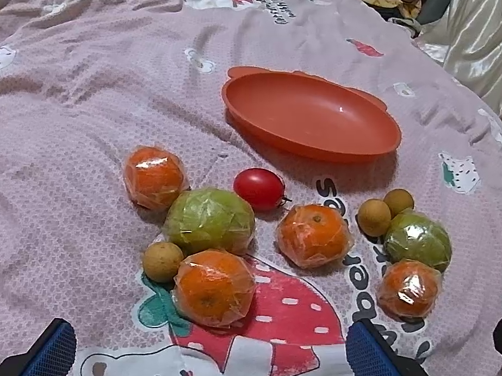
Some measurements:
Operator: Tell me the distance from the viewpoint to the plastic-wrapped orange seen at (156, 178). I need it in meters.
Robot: Approximately 0.186m.
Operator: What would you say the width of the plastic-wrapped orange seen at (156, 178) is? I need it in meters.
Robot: Approximately 0.037m.
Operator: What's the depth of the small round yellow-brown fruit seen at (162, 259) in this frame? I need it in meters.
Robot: Approximately 0.173m.
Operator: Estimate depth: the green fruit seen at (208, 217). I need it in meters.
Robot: Approximately 0.178m.
